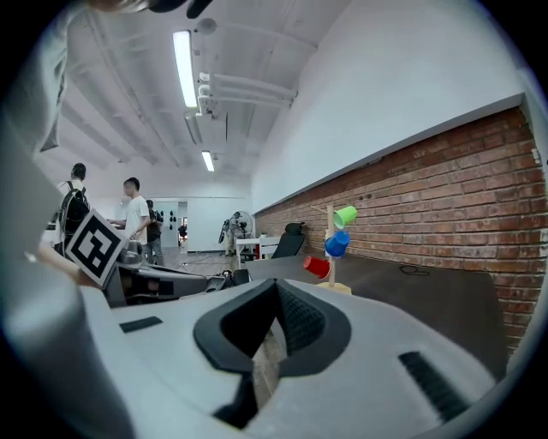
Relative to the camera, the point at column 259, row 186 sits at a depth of 371 cm.
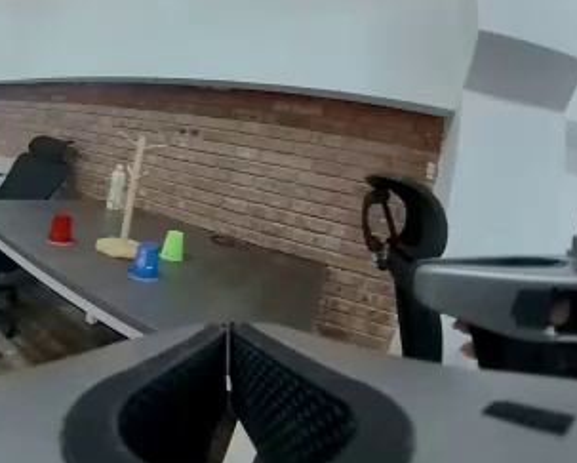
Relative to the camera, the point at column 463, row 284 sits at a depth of 15 cm.
